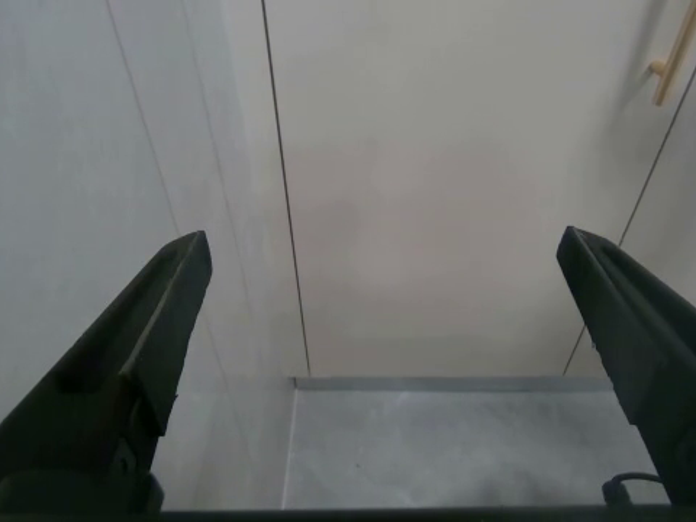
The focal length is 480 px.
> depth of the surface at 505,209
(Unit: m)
0.535m from the camera.
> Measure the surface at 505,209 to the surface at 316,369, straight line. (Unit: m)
Around 0.378m.
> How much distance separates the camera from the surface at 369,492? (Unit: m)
The surface at 369,492 sits about 0.694m away.
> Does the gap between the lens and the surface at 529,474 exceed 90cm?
No
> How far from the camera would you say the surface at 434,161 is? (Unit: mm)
The camera is 501mm from the surface at 434,161.
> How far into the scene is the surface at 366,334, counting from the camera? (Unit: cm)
Close to 68.1cm.
